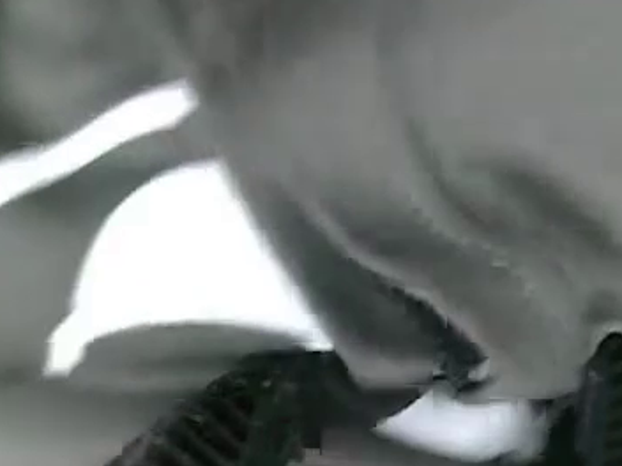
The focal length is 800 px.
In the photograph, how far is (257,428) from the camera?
0.110 meters

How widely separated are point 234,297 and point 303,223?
0.054 feet

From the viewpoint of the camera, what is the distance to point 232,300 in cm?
13.0

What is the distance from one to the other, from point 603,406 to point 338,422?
0.043 meters

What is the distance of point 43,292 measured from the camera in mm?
132

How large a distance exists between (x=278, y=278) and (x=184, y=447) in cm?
3.4

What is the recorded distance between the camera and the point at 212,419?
4.38 inches

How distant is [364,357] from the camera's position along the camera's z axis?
0.419 feet

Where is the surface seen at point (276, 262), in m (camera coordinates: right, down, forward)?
(-0.006, 0.005, 0.128)

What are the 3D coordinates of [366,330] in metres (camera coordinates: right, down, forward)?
(0.009, 0.016, 0.128)

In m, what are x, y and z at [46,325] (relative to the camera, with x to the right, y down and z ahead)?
(-0.044, 0.015, 0.134)

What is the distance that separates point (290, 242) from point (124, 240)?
27 millimetres

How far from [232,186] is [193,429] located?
0.126 ft

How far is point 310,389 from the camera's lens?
0.409ft

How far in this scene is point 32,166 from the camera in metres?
0.127

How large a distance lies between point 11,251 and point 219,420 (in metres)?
0.046

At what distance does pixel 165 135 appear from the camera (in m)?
0.124

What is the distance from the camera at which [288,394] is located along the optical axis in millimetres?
120
